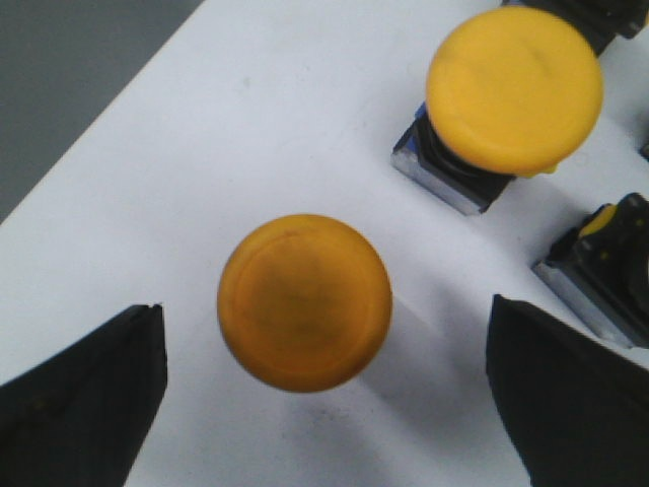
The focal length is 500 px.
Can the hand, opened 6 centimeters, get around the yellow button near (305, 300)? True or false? True
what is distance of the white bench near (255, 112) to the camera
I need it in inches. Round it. That's 7 inches.
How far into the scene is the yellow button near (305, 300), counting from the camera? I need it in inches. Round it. It's roughly 4 inches from the lens.
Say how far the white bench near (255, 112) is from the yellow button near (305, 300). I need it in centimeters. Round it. Estimated: 11 centimeters.
